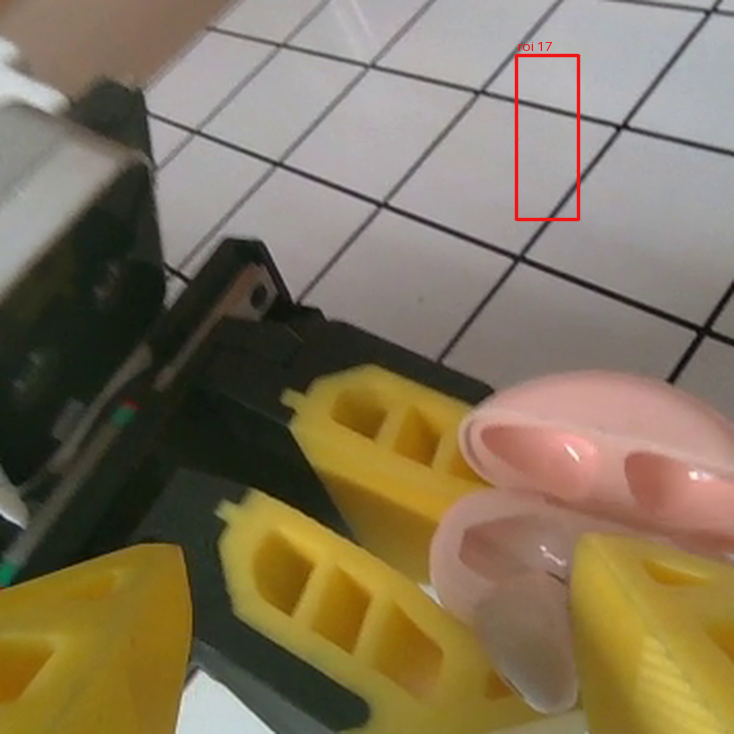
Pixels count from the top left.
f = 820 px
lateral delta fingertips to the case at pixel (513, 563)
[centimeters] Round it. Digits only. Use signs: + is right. +2
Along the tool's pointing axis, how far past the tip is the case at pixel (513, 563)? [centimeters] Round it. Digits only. 2
